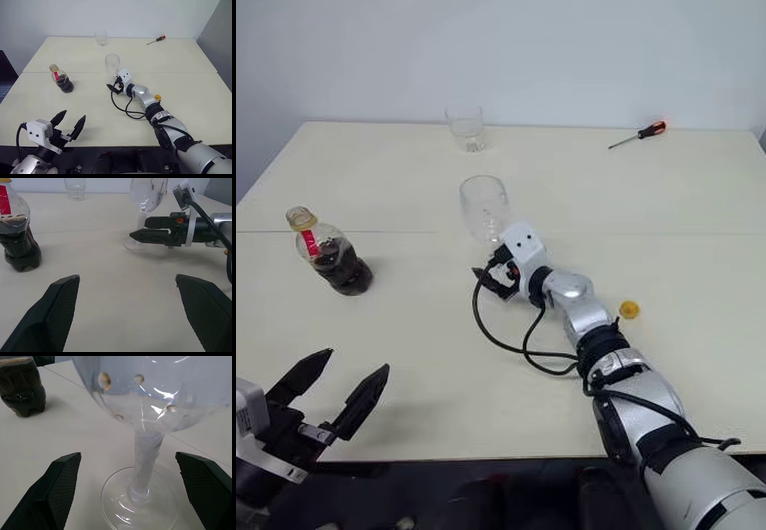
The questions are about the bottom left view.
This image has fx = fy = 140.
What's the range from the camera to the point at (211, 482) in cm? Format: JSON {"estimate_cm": 6.5}
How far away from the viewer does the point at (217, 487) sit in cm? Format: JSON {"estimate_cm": 6.2}
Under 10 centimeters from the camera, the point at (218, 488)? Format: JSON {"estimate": true}
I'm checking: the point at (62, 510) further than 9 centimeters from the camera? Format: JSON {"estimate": false}
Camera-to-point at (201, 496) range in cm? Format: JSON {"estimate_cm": 7.2}
